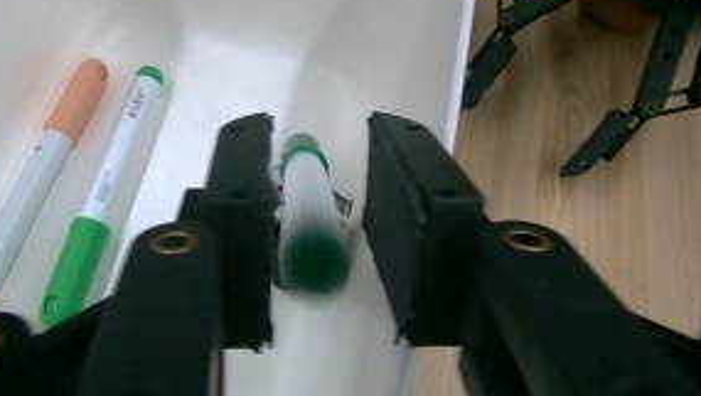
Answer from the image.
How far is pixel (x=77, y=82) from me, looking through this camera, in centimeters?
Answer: 25.1
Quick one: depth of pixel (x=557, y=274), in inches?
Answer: 2.9
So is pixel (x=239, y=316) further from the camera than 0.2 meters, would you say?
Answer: No
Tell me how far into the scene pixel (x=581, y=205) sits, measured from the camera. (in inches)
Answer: 11.2
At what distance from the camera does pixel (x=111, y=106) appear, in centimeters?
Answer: 26.1
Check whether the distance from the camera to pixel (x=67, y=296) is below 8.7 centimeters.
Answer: No
